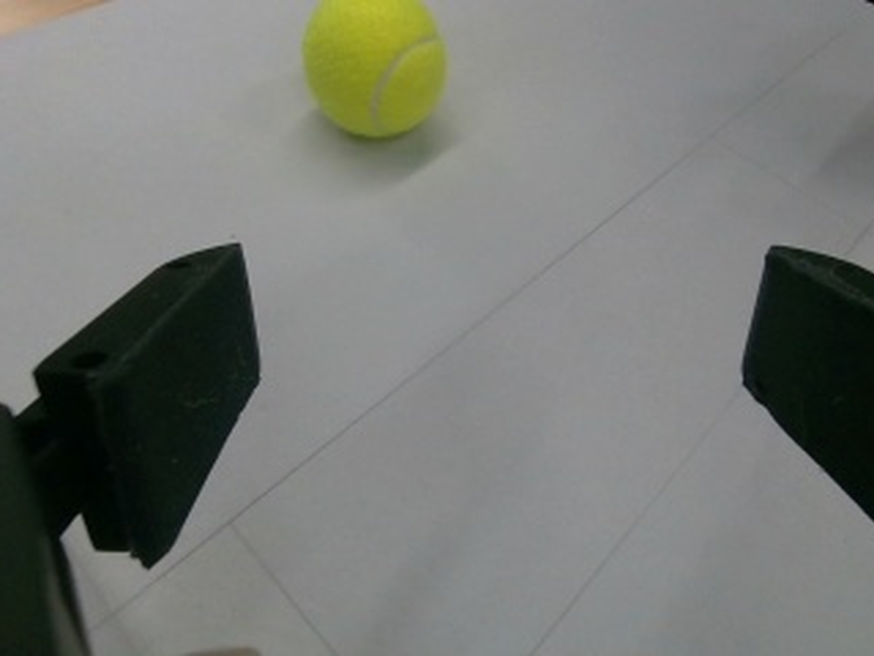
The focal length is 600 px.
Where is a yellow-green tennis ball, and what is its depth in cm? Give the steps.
Pixel: (372, 47)
Opposite edges: (307, 68), (446, 68)
Apparent span = 446 - 307 = 139 px
Physical span ~ 6.2 cm
Distance = focal length * physical span / apparent span = 600 * 6.2 / 139 = 26.8 cm
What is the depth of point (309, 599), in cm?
17.5
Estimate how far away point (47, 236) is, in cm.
23.9
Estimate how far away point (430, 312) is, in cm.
24.1
